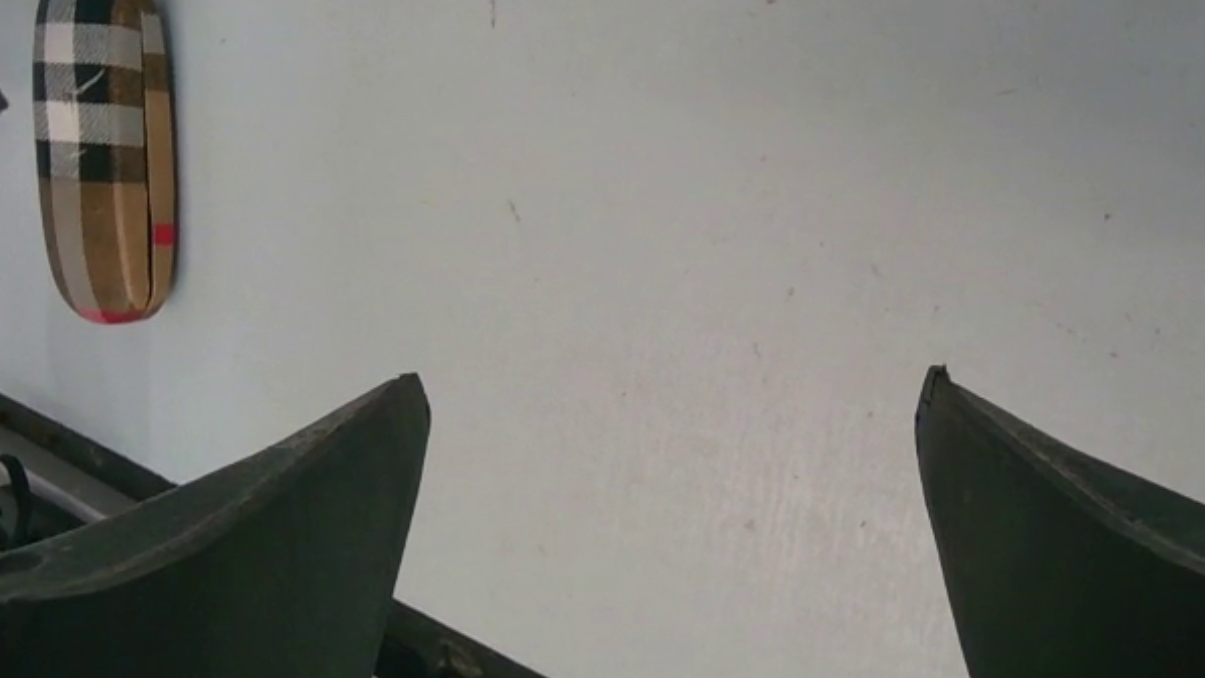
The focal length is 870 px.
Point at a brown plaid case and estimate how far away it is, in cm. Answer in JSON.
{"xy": [101, 63], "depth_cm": 36.7}
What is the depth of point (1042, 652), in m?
0.098
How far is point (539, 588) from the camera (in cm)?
32.2
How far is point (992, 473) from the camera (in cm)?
11.4
